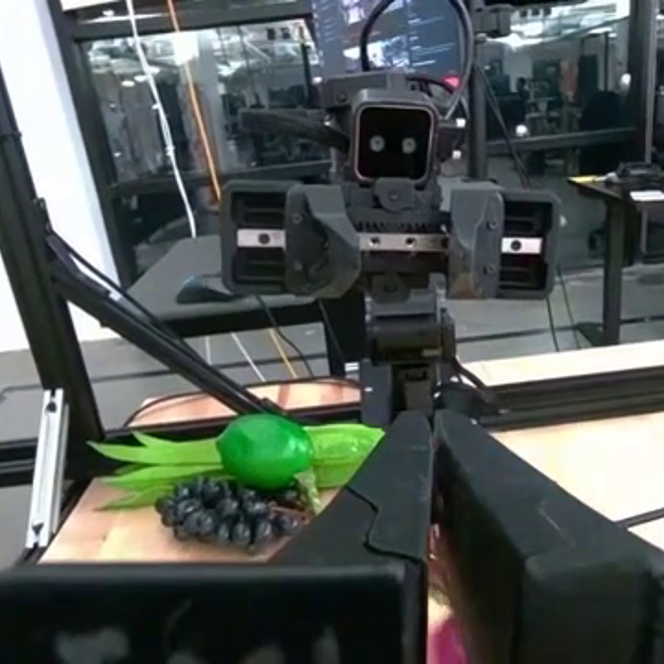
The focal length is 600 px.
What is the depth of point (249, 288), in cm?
33.7
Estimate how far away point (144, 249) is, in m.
3.620
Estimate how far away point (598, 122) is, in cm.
340.4
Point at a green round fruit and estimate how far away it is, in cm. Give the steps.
Pixel: (264, 443)
Endpoints: (218, 452), (312, 452)
Span in pixels = 312 − 218 = 94 px
True span ≈ 8.2 cm
Depth = focal length × true span ÷ span in pixels = 600 × 8.2 ÷ 94 = 52.3 cm
